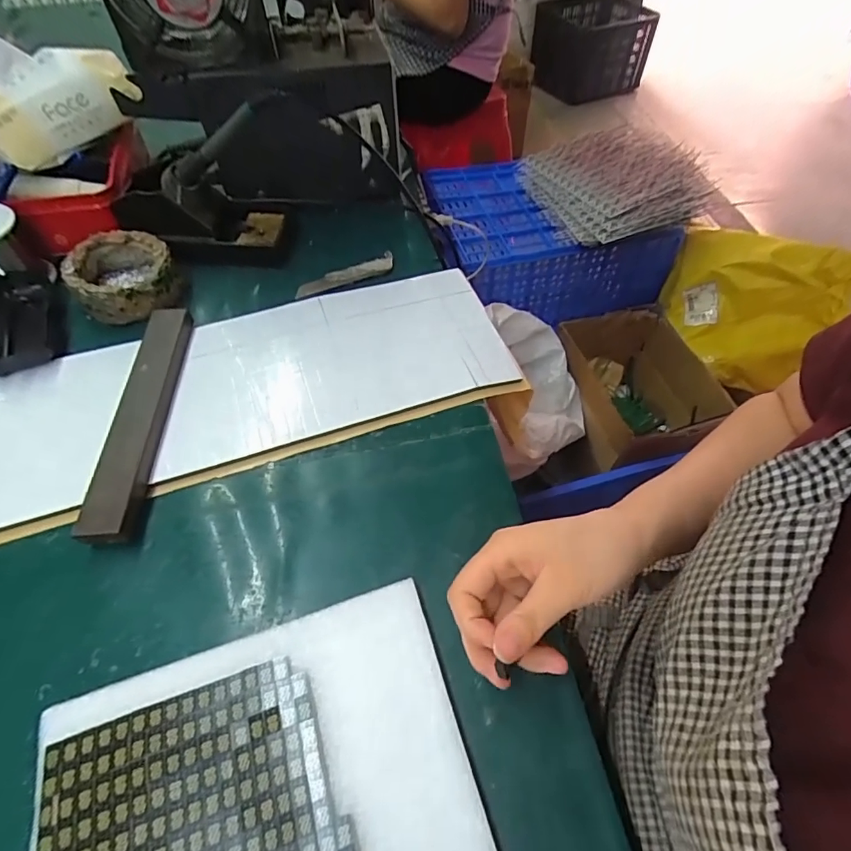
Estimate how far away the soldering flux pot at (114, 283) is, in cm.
45.5
